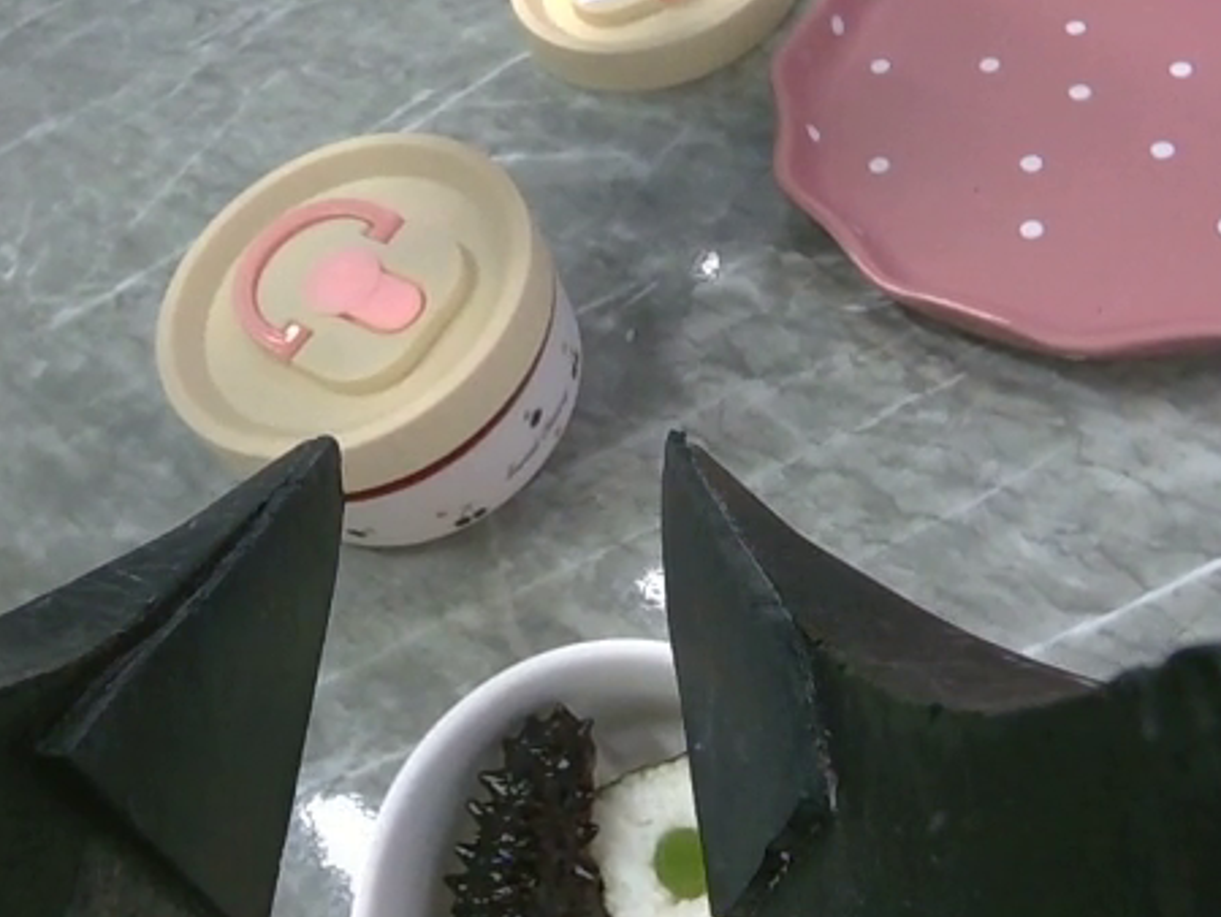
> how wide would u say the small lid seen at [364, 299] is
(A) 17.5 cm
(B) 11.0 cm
B
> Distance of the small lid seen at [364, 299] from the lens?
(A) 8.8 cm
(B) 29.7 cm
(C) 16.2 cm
B
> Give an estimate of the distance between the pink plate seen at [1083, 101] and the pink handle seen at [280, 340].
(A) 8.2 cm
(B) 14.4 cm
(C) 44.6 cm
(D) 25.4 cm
D
